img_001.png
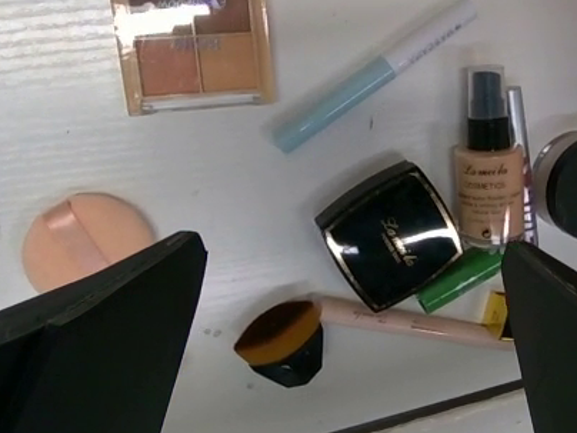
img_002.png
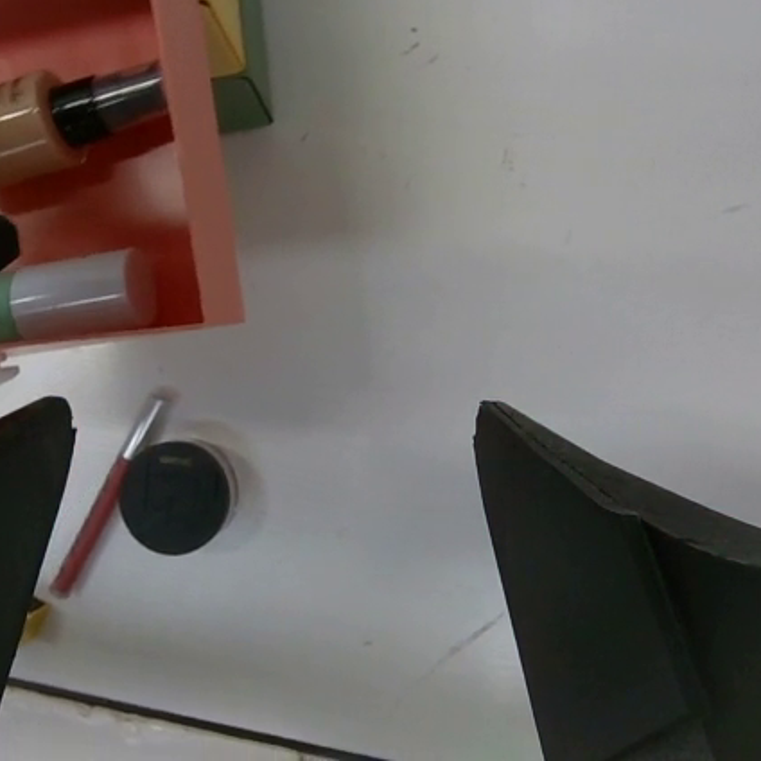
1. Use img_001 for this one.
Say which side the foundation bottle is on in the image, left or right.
right
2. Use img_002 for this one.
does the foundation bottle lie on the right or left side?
left
